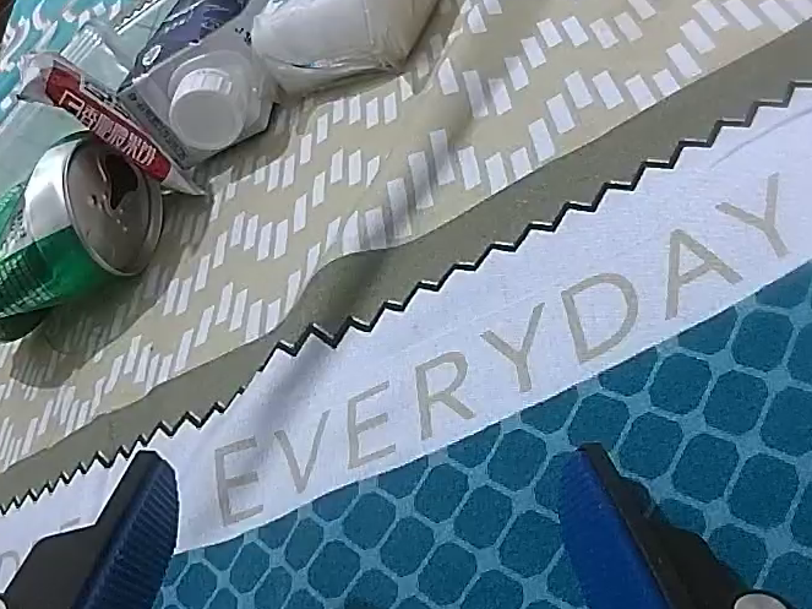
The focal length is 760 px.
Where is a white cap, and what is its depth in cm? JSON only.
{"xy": [213, 109], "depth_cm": 26.1}
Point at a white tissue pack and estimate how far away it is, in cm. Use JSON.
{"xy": [355, 5], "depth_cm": 23.5}
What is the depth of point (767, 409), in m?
0.108
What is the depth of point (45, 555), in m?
0.086
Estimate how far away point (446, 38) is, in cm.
24.3
